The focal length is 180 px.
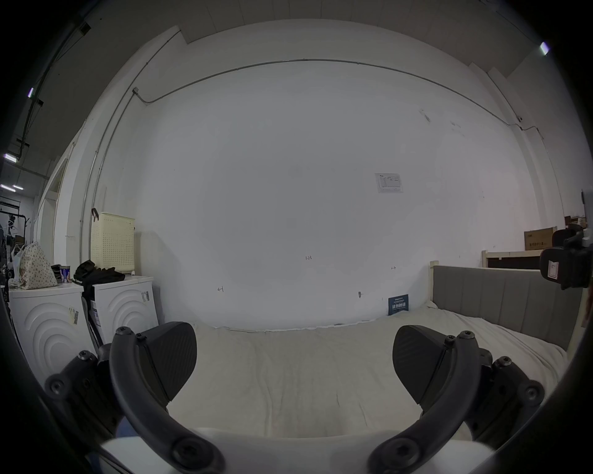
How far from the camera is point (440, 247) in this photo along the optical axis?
3.689ft

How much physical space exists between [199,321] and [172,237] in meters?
0.702

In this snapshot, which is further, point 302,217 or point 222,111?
point 222,111

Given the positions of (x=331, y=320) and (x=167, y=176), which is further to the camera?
(x=167, y=176)

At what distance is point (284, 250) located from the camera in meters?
1.164

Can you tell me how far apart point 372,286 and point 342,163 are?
91.8cm

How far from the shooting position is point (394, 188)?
1.182m

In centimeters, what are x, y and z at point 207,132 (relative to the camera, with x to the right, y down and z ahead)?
(-80.3, -95.2, 126.6)

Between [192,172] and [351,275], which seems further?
[192,172]

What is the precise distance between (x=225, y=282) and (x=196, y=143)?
4.022 feet

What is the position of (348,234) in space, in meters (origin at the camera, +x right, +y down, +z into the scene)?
(0.349, -0.026, 1.163)

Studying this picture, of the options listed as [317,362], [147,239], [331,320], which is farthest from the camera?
[147,239]

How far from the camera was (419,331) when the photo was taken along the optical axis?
0.203ft

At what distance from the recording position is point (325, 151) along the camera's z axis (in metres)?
1.216

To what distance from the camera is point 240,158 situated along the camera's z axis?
122.8 cm

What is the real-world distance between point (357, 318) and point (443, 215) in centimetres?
111.1

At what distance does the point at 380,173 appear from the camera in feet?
3.919

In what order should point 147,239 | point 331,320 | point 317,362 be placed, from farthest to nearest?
point 147,239, point 331,320, point 317,362

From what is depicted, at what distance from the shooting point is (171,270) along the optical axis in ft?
3.883

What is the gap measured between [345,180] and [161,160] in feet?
5.591

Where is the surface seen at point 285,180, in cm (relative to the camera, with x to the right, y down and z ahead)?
(-8.2, -40.6, 120.4)

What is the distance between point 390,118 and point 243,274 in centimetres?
184.8

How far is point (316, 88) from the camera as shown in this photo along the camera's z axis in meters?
1.284
